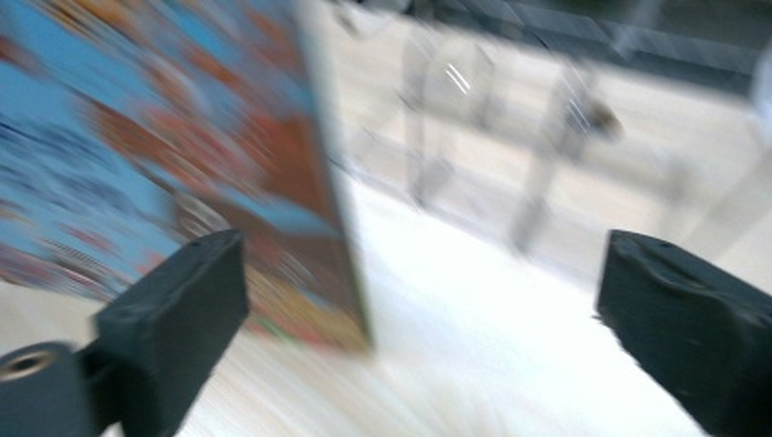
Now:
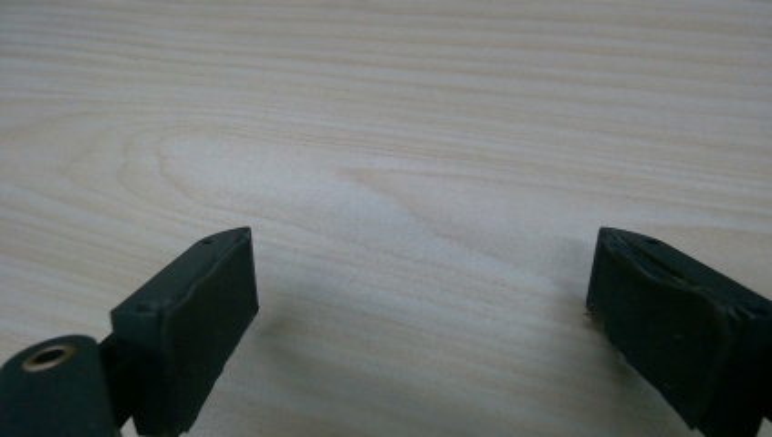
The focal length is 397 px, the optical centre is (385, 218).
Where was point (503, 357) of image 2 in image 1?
out of view
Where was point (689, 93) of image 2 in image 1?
out of view
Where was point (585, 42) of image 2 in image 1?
out of view
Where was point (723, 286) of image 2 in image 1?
on the gripper
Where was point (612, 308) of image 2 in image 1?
on the gripper
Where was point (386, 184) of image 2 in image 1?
out of view
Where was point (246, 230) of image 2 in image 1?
on the gripper
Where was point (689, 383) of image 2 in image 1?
on the gripper
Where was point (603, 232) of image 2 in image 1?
on the gripper
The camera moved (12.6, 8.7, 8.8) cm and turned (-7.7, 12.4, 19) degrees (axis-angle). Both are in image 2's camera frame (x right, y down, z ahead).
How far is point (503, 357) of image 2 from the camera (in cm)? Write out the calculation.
In image 1: out of view, so can't triangulate
Estimated depth ~ 9.7 cm
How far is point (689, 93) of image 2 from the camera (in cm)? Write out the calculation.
In image 1: out of view, so can't triangulate
Estimated depth ~ 13.4 cm
